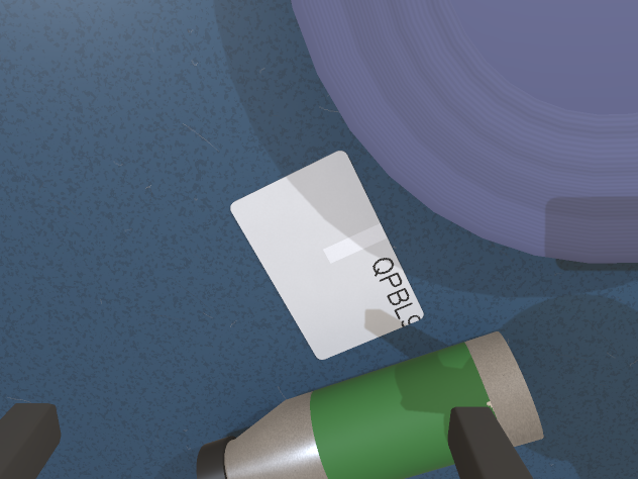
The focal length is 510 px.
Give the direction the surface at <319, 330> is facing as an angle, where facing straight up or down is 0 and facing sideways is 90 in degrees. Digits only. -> 0
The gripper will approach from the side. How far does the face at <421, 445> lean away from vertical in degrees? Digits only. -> 79
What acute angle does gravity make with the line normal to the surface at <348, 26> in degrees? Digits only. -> 26
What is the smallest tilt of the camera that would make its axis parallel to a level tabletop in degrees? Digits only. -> 69
